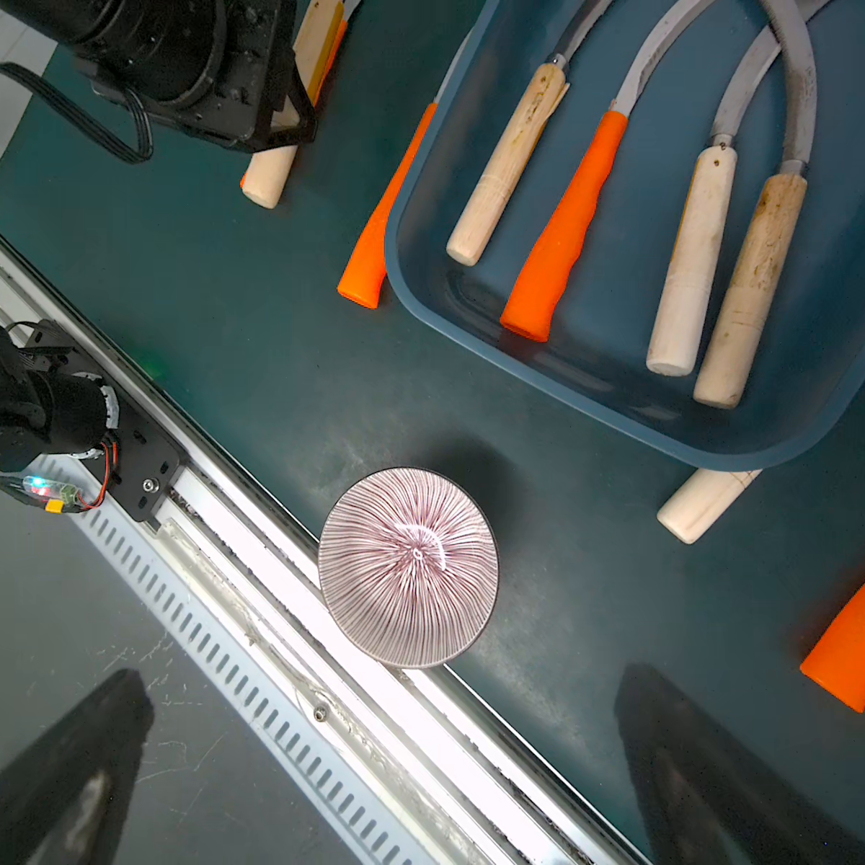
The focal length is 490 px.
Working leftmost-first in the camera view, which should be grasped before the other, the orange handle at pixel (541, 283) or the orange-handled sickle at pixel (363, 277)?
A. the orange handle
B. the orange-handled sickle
B
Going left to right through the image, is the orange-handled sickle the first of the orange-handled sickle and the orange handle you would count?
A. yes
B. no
A
